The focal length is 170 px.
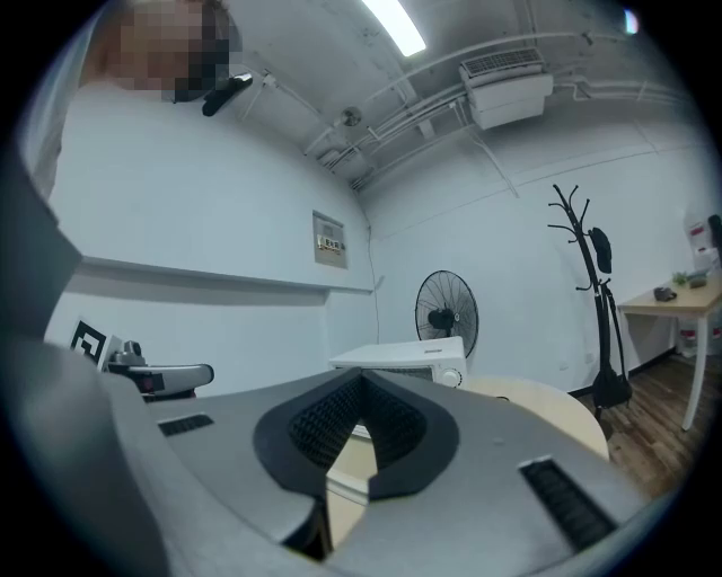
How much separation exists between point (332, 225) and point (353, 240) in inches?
12.66

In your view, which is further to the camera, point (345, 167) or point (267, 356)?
point (345, 167)

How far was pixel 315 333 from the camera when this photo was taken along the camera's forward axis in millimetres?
1452

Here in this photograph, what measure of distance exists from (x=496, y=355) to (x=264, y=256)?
2.138 m

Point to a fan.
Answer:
[445,307]

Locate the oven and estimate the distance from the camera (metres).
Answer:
[412,361], 0.414 metres

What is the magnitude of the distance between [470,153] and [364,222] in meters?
1.625

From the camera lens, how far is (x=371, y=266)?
7.165 feet

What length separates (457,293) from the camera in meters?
1.262

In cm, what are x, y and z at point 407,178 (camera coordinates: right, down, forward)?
(60.6, -135.8, 197.2)

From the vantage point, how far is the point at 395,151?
2.004 metres

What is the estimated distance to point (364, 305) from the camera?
1951 millimetres

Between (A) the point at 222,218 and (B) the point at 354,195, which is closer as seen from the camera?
(A) the point at 222,218

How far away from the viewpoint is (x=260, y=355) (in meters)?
1.031

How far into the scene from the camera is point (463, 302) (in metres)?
1.244

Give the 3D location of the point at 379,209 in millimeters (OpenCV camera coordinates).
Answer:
(251, -1015, 2224)

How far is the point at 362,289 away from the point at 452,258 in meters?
1.025

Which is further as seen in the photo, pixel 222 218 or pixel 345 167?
pixel 345 167

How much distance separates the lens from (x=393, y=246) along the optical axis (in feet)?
6.763
